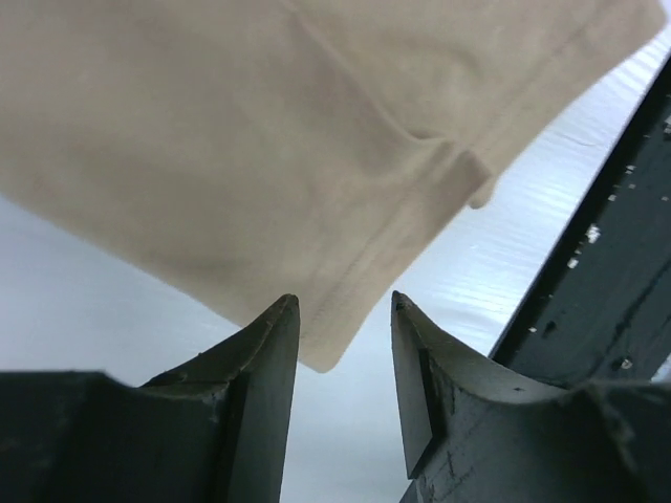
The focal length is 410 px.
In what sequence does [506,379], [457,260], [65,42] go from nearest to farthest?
[506,379]
[65,42]
[457,260]

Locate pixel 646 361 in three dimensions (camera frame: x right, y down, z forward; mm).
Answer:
(200, 71, 264)

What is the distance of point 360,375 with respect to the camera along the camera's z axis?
0.222 m

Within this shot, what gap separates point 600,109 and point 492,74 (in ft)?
0.200

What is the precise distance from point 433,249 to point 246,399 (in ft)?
0.474

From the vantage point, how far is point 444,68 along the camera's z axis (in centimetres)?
16.3

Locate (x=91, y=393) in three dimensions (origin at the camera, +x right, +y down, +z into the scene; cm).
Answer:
(-2.1, 1.2, 3.5)

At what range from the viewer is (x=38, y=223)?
0.505ft

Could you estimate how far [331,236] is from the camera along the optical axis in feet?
0.600

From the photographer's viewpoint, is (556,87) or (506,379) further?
(556,87)

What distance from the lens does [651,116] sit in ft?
0.643

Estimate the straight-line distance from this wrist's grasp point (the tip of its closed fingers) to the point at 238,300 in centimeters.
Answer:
6.0

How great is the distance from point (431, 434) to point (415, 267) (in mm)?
131

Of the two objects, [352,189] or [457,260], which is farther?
[457,260]

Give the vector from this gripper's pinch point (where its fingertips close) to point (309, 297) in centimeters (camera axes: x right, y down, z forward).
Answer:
(-1.6, 0.2, 4.4)

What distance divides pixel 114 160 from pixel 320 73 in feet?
0.272

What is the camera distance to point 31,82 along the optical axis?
135 millimetres

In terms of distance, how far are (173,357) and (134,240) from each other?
6.1 cm

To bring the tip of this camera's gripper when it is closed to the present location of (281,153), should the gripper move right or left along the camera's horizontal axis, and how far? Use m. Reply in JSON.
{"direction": "left", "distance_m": 0.024}

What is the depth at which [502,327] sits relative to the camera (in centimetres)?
23.2

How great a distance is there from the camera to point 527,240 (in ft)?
0.689

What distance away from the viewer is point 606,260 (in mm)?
227

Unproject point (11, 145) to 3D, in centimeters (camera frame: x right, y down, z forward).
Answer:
(-11.5, -3.7, 14.1)

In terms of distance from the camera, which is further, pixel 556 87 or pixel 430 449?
pixel 556 87

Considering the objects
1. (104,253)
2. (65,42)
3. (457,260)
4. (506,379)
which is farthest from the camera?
(457,260)

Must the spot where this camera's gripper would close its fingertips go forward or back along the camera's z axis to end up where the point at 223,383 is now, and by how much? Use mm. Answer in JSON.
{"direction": "back", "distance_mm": 78}

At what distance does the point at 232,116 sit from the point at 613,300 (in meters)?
0.234
